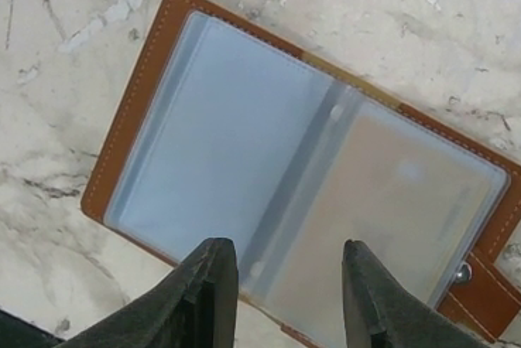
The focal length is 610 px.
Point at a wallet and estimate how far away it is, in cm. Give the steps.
Location: (266, 152)
Edge pixels: (121, 100), (518, 310)
Size in the image = √((518 − 121)² + (310 − 100)²) = 449 px
True size ≈ 17.2 cm
Distance from the camera = focal length × true size / size in the image = 610 × 17.2 / 449 = 23.4 cm
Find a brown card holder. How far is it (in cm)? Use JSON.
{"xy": [482, 303], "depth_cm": 22.2}
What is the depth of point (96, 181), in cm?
25.4
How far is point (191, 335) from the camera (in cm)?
9.4
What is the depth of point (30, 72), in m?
0.28
